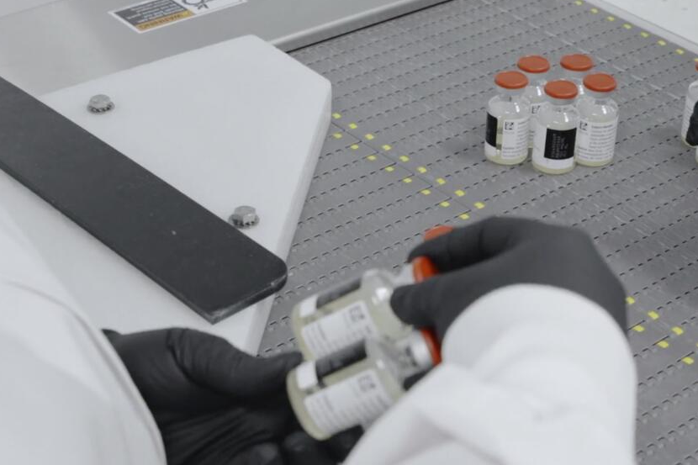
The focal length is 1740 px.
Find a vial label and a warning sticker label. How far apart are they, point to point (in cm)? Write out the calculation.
Vial label: pixel (348, 402), depth: about 65.3 cm
Warning sticker label: pixel (177, 7), depth: about 121.1 cm
Difference across the image: about 28.8 cm
Depth difference = 121.1 - 65.3 = 55.8 cm
Total distance = sqrt(difference across the image^2 + depth difference^2) = sqrt(28.8^2 + 55.8^2) = 62.8 cm
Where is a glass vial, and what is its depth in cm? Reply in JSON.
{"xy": [358, 381], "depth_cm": 64.8}
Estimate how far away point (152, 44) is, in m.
1.155
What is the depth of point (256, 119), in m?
1.064
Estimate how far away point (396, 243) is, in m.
0.997
